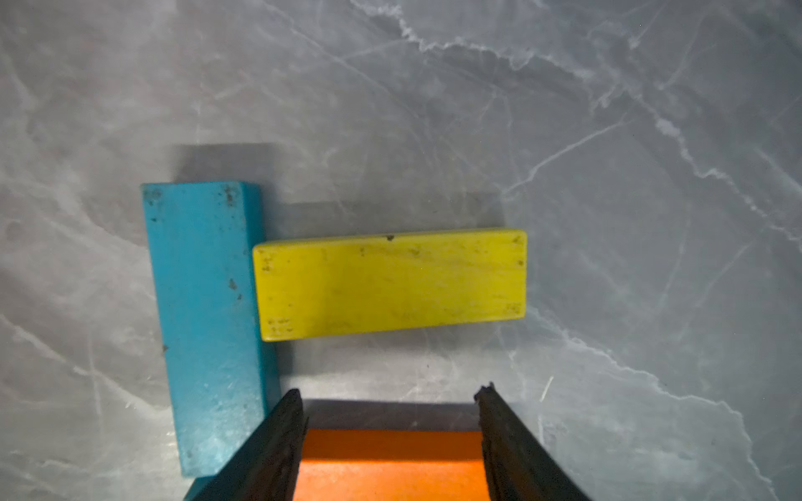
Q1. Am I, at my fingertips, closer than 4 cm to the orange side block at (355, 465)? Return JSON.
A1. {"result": true}

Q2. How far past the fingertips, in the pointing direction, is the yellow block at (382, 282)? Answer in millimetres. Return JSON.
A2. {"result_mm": 15}

